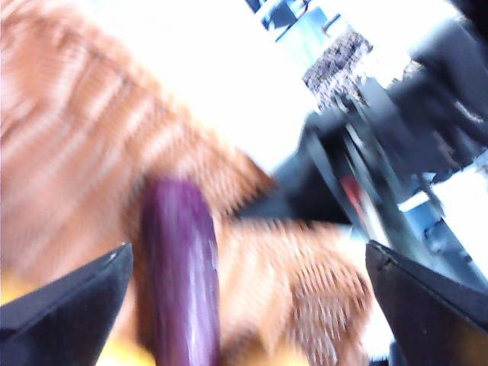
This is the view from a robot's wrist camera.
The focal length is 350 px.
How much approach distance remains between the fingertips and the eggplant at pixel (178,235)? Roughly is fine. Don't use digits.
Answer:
Sixty-nine millimetres.
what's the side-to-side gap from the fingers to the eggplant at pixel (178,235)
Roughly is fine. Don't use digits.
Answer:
Left forty-two millimetres.
